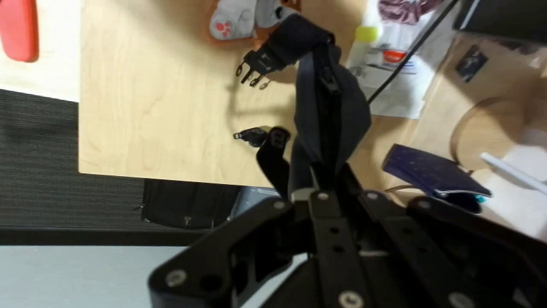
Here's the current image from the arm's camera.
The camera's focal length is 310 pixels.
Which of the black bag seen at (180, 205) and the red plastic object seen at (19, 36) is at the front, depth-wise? the red plastic object
